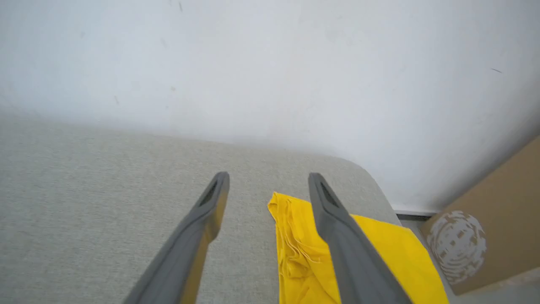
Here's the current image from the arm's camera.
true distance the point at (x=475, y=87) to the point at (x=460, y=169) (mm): 308
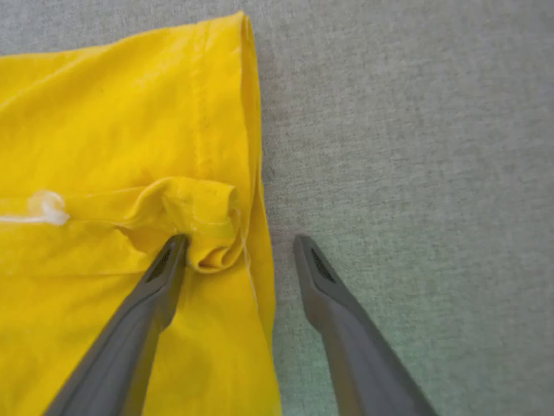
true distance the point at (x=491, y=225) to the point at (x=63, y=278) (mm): 144
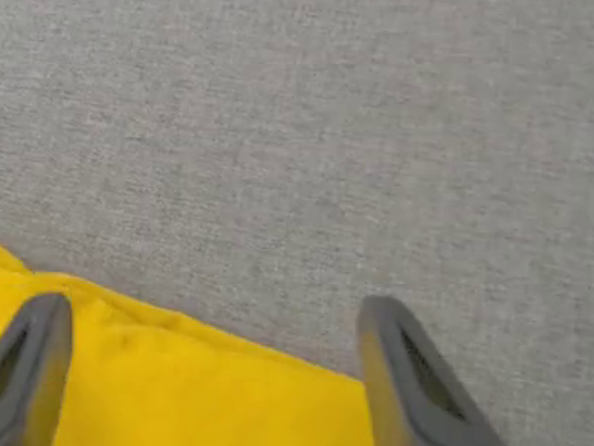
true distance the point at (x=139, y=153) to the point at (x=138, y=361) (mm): 76
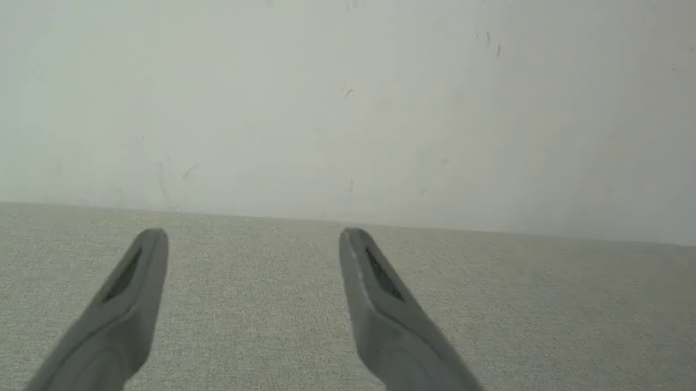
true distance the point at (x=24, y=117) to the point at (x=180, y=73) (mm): 214
